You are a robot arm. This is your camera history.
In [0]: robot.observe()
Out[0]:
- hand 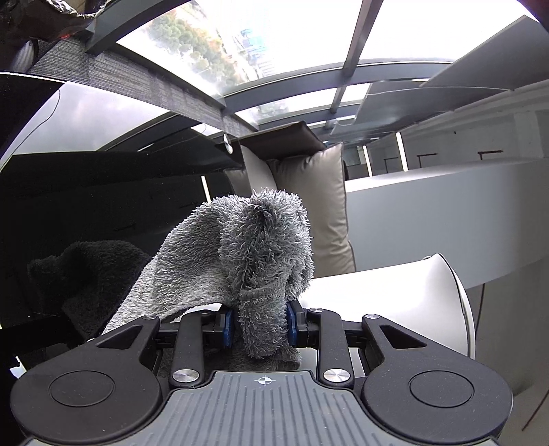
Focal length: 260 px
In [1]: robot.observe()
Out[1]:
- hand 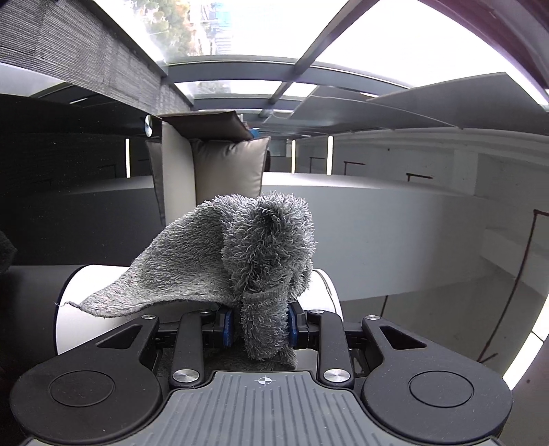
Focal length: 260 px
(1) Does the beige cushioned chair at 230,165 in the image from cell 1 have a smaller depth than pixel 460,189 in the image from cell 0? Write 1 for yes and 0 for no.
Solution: 1
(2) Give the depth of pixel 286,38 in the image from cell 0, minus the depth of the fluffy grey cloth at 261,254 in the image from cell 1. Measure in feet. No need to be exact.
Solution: 4
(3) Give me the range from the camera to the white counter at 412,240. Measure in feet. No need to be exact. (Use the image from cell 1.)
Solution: 7
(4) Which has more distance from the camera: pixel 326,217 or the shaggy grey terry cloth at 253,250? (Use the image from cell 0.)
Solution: pixel 326,217
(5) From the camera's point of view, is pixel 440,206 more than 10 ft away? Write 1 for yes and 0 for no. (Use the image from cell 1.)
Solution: 0
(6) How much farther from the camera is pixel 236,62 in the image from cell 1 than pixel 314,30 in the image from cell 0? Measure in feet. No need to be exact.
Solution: 2
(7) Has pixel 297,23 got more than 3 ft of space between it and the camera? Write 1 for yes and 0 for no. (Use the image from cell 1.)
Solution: 1
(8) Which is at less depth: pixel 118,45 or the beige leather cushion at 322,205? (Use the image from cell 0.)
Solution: pixel 118,45
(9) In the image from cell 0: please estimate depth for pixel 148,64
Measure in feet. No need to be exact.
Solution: 3
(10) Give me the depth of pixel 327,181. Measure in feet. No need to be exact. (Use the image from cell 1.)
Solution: 7
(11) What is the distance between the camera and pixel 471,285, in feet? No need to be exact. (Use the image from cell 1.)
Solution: 9
